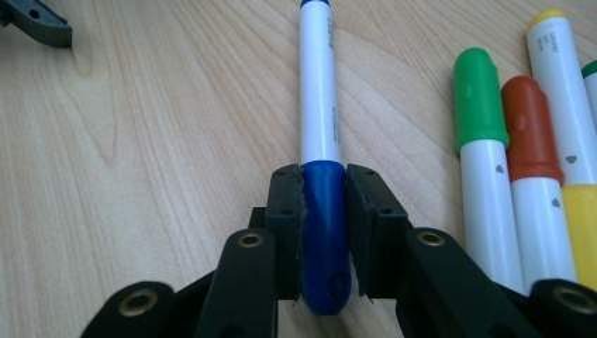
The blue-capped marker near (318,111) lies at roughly 9.9 cm from the camera.
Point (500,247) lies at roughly 9.3 cm from the camera.
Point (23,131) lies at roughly 12.6 cm from the camera.
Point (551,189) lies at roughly 10.0 cm from the camera.
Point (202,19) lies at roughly 15.3 cm from the camera.
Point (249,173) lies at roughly 11.9 cm from the camera.
